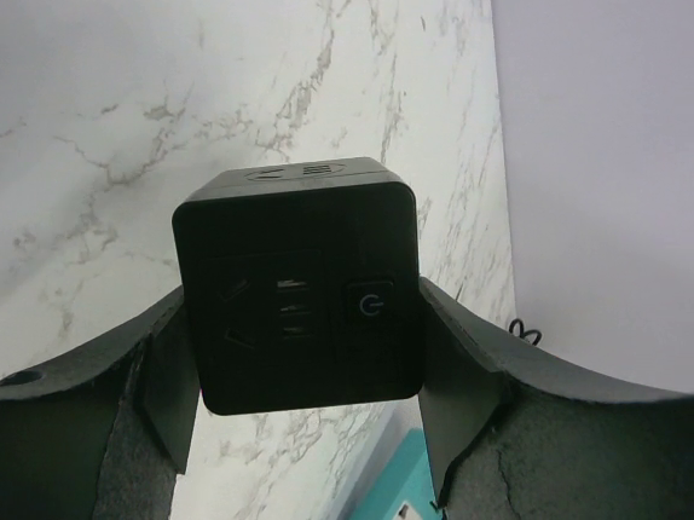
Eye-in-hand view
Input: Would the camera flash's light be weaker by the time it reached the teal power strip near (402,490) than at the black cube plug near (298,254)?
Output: yes
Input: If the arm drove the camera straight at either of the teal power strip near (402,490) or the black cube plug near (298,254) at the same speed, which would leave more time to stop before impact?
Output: the teal power strip
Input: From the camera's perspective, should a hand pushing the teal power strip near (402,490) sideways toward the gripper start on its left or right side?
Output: right
